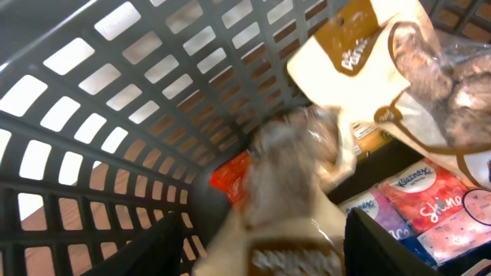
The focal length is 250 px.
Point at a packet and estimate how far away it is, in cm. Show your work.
Position in the image: (423, 191)
Endpoints: (400, 213), (448, 172)
Apparent span = √((448 − 400)² + (213 − 172)²) = 63 px
True span ≈ 5.1 cm
Distance from the camera = focal length × true span ÷ apparent span = 250 × 5.1 ÷ 63 = 20.2 cm
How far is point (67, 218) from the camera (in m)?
0.159
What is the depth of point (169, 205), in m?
0.267
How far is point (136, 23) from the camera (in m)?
0.157
